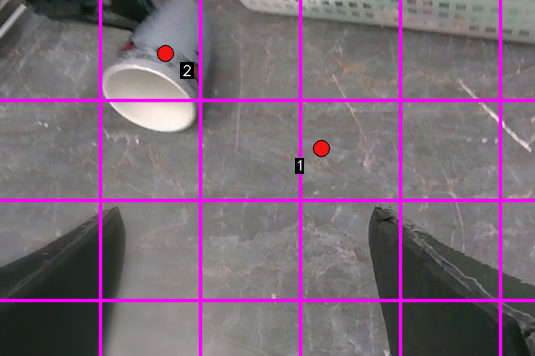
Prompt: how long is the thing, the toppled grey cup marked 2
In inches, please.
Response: 4

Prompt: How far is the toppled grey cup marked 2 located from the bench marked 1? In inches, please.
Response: 5

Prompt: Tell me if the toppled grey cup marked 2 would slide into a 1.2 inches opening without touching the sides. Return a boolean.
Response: false

